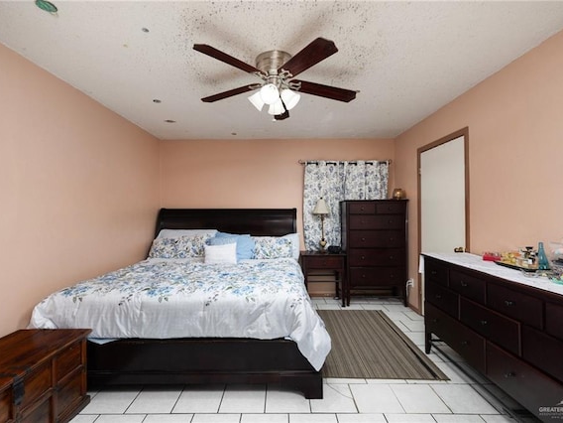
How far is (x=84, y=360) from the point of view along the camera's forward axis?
6.10 ft

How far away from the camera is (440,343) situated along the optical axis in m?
2.72

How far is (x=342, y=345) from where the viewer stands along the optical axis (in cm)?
272

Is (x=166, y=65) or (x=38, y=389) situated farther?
(x=166, y=65)

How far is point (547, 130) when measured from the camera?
1.84 meters

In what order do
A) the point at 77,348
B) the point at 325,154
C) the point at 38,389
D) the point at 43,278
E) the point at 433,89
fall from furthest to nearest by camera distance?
the point at 325,154, the point at 433,89, the point at 43,278, the point at 77,348, the point at 38,389

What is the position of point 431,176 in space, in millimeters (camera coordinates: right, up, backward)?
(1781, 416, -3249)

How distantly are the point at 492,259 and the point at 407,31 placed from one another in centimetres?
176

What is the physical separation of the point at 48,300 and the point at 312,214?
320 cm

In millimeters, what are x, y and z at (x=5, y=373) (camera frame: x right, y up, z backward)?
(-1412, -829, -1376)

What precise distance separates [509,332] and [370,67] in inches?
80.0

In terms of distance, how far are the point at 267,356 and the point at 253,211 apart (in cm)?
241

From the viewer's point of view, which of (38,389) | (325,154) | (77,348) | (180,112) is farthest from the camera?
(325,154)

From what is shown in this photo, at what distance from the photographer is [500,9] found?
61.5 inches

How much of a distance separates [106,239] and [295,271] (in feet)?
6.82

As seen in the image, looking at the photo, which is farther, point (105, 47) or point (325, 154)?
point (325, 154)

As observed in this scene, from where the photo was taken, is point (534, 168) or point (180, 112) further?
point (180, 112)

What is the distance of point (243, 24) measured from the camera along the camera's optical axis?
5.45 feet

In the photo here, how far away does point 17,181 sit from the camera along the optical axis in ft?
6.33

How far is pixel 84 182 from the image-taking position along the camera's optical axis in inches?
102

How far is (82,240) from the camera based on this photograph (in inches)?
101

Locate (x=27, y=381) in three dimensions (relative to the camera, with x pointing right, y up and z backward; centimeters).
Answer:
(-136, -91, -144)

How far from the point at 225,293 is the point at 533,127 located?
2501 mm
